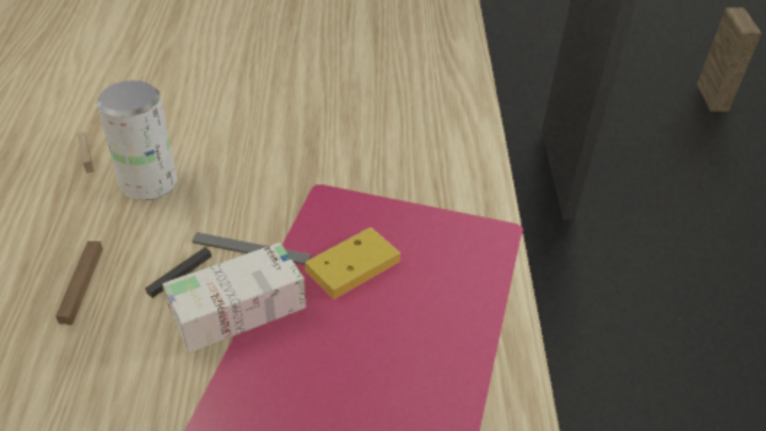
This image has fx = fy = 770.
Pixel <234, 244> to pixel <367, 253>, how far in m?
0.145

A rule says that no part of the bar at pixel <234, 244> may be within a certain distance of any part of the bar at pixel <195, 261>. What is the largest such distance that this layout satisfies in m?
0.009

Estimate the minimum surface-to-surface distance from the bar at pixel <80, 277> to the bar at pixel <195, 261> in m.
0.062

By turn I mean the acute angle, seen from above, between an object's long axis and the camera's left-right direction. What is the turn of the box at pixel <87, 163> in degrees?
69

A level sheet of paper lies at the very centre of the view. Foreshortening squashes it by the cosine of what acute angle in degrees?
48

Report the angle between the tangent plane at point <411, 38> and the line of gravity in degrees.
90

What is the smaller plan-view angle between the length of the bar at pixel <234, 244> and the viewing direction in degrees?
78

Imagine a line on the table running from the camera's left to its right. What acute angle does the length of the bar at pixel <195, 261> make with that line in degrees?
50

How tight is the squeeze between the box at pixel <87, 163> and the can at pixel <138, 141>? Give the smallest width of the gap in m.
0.039

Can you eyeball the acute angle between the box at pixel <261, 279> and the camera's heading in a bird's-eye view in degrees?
59

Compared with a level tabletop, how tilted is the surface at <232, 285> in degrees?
0

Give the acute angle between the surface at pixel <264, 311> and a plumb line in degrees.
0

